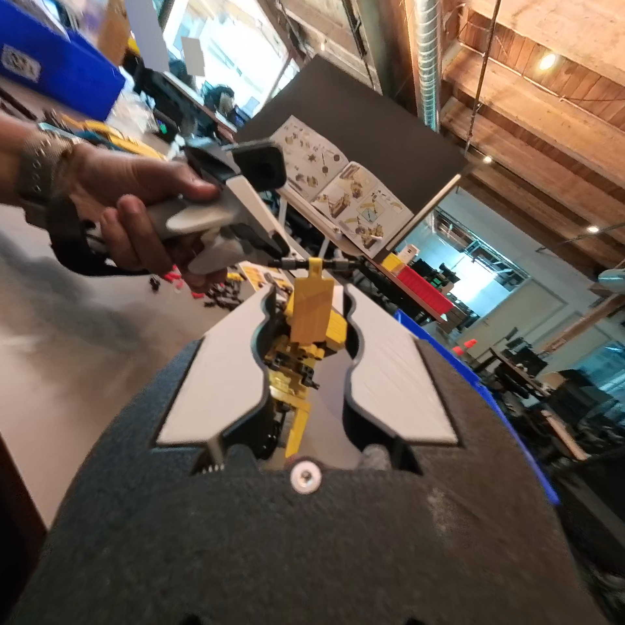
Q: Which one is more distant from the lens: the grey table at (84, 321) or the axle at (335, 263)?
A: The grey table.
Q: i need the depth for the yellow panel at (311, 314)
A: 15.4cm.
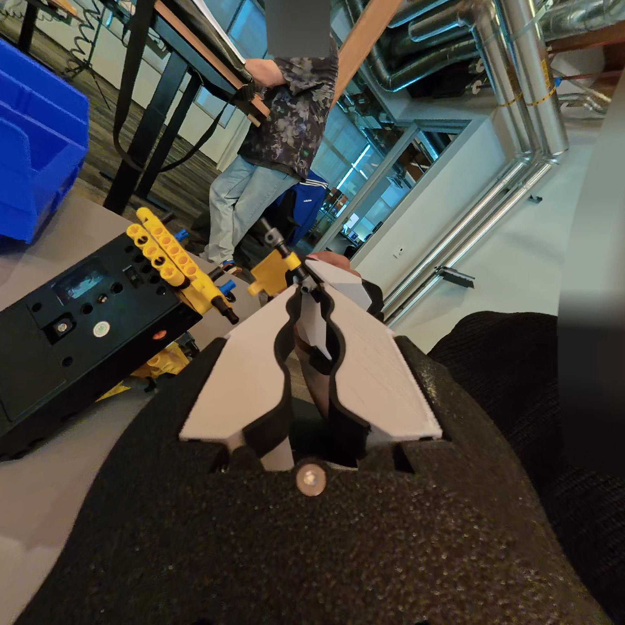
Q: Which one is more distant from the lens: the grey desk at (50, 507) or pixel (467, 245)?
A: Pixel (467, 245).
Q: i need the depth for the thin black axle rod at (282, 248)
A: 14.6cm.
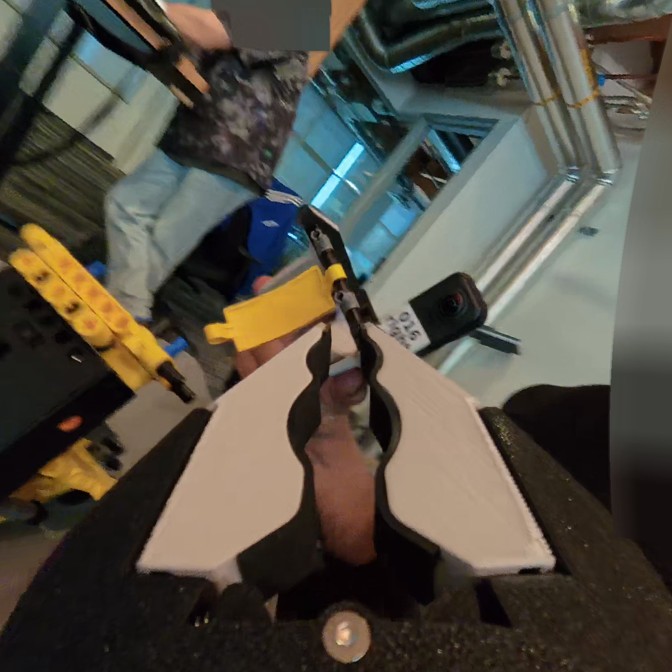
Q: Which one is more distant from the lens: the yellow panel at (276, 314) or pixel (31, 42)?
A: Pixel (31, 42).
Q: i need the depth for pixel (290, 108)
A: 169.6cm.
